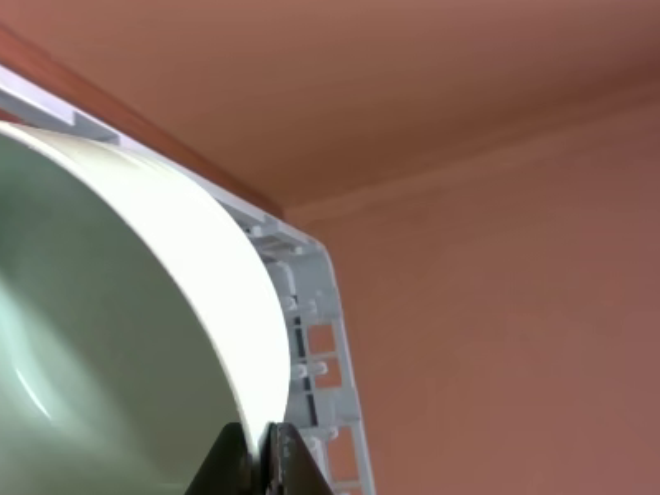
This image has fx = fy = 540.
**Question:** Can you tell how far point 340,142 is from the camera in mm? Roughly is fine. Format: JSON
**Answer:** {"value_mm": 580}

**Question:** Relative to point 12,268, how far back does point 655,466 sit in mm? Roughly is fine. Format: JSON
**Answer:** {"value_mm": 424}

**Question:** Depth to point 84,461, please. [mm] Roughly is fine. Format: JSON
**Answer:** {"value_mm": 142}

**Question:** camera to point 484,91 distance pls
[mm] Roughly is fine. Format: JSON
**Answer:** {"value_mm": 543}

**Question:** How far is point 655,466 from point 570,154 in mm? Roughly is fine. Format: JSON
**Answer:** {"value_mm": 330}

